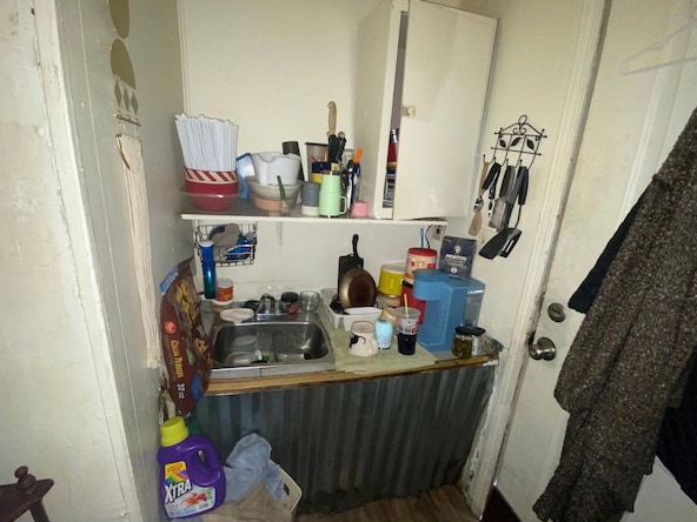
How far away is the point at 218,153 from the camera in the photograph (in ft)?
3.43

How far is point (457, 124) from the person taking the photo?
46.1 inches

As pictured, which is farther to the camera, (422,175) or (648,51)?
(422,175)

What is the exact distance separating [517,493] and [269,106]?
6.21 ft

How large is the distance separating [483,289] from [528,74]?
824mm

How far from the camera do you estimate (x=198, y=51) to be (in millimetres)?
1187

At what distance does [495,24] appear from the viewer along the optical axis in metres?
1.11

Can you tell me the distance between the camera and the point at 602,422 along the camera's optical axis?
0.72 meters

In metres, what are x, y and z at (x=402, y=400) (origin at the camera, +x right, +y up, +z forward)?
(0.22, -0.56, 1.22)

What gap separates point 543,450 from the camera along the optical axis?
3.52 ft

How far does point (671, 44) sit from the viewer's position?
72cm

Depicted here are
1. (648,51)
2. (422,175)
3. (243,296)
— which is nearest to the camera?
(648,51)

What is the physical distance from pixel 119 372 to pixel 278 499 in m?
0.80

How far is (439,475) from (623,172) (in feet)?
4.69

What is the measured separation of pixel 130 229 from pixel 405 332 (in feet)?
3.23

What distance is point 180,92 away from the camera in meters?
1.16

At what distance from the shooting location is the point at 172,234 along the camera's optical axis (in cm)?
103

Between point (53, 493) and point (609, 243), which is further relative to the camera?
point (609, 243)

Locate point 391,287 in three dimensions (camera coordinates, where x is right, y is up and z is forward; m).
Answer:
(0.22, -0.14, 1.56)

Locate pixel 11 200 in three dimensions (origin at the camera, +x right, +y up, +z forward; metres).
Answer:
(-0.54, 0.10, 0.47)

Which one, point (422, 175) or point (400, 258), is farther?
point (400, 258)

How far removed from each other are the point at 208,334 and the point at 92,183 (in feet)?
2.88

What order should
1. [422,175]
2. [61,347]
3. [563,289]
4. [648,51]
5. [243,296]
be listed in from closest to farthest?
[61,347], [648,51], [563,289], [422,175], [243,296]
